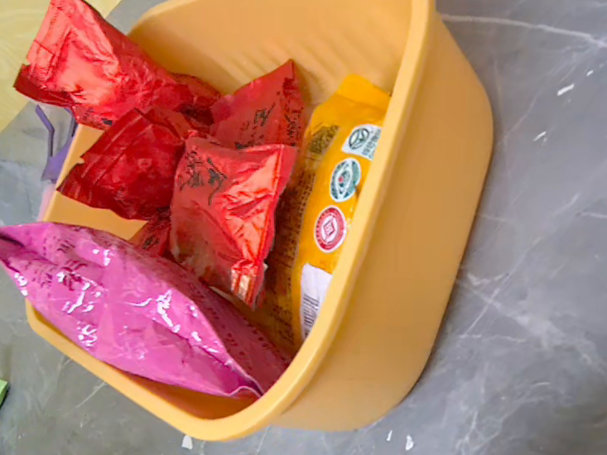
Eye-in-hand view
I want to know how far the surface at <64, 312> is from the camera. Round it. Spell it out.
twenty-two centimetres

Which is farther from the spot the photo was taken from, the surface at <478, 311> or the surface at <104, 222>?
the surface at <104, 222>

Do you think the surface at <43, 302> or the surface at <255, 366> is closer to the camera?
the surface at <255, 366>

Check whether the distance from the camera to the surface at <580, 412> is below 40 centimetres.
yep

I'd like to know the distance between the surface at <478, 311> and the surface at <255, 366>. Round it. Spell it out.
eight centimetres

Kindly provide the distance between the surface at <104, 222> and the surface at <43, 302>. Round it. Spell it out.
thirteen centimetres

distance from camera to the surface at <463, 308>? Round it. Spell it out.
nineteen centimetres

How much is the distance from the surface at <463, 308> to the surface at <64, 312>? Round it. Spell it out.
fourteen centimetres

